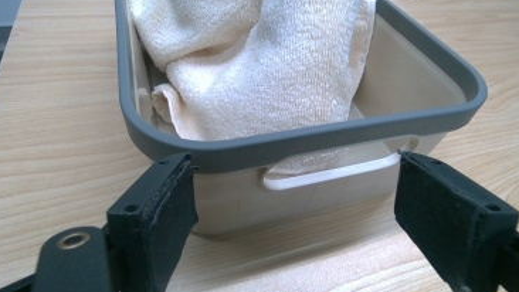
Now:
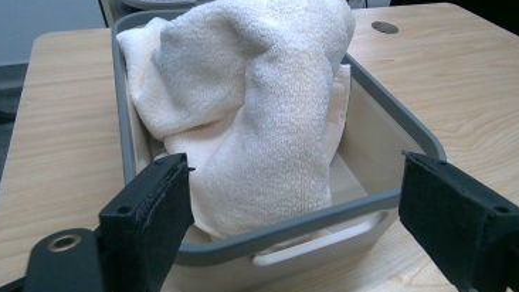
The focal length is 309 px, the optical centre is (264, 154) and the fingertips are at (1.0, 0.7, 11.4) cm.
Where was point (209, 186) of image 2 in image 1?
[215, 105]
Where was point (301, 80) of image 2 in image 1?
out of view
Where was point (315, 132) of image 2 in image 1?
[342, 40]
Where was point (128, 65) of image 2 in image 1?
out of view
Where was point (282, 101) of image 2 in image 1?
[307, 0]
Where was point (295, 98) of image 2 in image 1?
out of view
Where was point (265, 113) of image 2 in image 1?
[286, 16]
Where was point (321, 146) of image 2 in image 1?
[347, 60]
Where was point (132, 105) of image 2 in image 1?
[133, 24]
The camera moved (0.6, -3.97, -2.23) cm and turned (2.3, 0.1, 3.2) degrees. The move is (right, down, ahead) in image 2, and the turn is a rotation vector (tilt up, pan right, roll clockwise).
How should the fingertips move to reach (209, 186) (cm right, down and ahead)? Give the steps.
In image 1: (215, 105)
Lens distortion: small
With the camera's turn undone = (215, 105) rotated by (-2.3, -0.1, -3.2) degrees = (212, 120)
Parallax in y = 120 - 186 = -66 px
Pixels from centre = 120 - 154 = -34 px
Depth = (focal length · move down - pixels from centre · move ahead) / parallax = (309 · (-3.97) - (-34) · (-2.23)) / (-66) = (-1226.73 - 75.82) / (-66) = -1302.55 / (-66) = 19.7 cm
Right of the camera = (x - centre x) · depth / focal length = (209 - 264) · 19.7 / 309 = -3.5 cm
Down from the camera = (y - centre y) · depth / focal length = (186 - 154) · 19.7 / 309 = 2.0 cm
Offset = (right, down, depth) - fingertips = (-3.5, 2.0, 19.7) - (1.0, 0.7, 11.4) = (-4.5, 1.3, 8.3) cm
Between the fingers? no
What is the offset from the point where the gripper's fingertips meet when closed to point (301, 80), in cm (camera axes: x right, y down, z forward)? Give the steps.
In image 1: out of view, so can't triangulate
Depth ≈ 17.5 cm
Right of the camera = (x - centre x) · depth / focal length = (301 - 264) · 17.5 / 309 = 2.1 cm
Down from the camera = (y - centre y) · depth / focal length = (80 - 154) · 17.5 / 309 = -4.2 cm
Offset = (right, down, depth) - fingertips = (2.1, -4.2, 17.5) - (1.0, 0.7, 11.4) = (1.1, -4.9, 6.1) cm
Between the fingers? no
